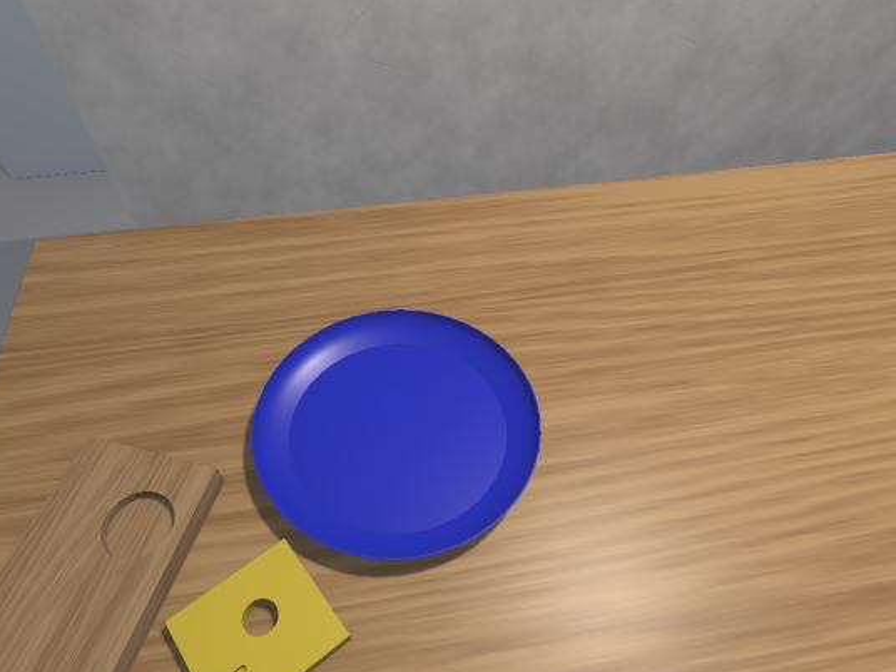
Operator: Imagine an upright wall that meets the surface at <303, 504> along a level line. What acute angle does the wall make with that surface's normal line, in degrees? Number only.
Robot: 23
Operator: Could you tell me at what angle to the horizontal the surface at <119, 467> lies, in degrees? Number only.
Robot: 0
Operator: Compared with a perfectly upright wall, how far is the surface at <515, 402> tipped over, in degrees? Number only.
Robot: 62
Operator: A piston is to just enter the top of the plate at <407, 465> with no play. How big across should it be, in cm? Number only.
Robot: 20.3
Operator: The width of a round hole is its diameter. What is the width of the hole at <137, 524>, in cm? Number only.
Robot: 4.5
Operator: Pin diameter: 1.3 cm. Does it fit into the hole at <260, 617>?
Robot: yes
